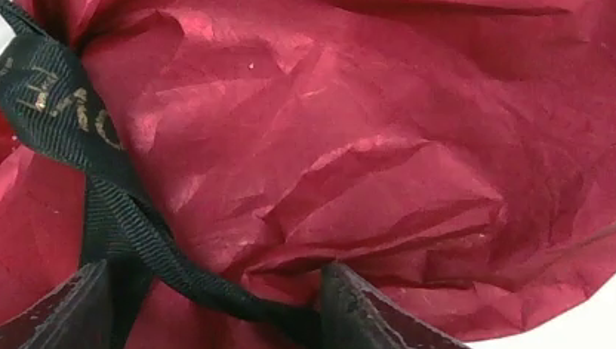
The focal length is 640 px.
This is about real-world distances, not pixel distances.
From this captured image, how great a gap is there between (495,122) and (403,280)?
42 mm

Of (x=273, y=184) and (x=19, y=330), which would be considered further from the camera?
(x=273, y=184)

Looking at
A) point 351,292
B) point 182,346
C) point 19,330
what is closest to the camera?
point 19,330

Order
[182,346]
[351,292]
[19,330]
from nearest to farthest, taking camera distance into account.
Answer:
[19,330], [351,292], [182,346]

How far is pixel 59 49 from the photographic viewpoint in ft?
0.438

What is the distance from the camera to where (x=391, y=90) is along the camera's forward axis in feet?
0.508

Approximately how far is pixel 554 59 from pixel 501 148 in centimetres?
2.2

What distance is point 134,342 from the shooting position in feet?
0.458

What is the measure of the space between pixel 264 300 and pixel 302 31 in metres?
0.064

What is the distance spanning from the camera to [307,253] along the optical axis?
0.499ft

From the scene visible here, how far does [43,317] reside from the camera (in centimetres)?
10.0

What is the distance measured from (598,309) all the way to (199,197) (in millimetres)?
122

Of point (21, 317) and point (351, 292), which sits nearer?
point (21, 317)

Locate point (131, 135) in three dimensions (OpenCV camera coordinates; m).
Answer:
(-0.042, -0.009, 0.147)

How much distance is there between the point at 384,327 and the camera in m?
0.103

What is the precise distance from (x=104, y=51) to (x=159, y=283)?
2.20 inches

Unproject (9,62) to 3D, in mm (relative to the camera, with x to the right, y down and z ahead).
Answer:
(-64, -24, 131)

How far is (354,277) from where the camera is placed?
0.133m

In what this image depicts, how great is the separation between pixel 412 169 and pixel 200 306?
5.9 cm

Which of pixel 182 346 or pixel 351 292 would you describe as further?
pixel 182 346

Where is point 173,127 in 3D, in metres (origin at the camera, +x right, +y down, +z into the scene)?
(-0.032, -0.011, 0.148)

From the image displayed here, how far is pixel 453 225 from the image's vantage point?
15.5 centimetres

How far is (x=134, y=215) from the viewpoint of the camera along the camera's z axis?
135mm
